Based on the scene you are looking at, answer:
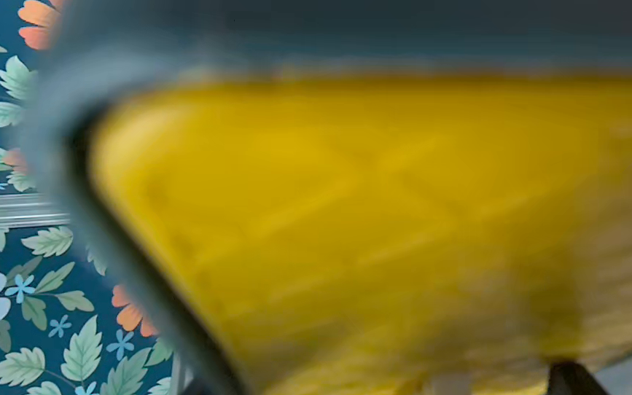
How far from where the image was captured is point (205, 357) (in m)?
0.064

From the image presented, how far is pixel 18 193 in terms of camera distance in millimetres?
856

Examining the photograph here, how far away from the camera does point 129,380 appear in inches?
31.72

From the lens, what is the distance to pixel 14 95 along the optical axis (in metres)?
0.629

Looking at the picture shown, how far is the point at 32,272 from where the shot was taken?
2.826 ft

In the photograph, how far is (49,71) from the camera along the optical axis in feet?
0.112

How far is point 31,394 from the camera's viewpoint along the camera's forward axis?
31.53 inches

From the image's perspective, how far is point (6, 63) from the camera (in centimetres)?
57.8
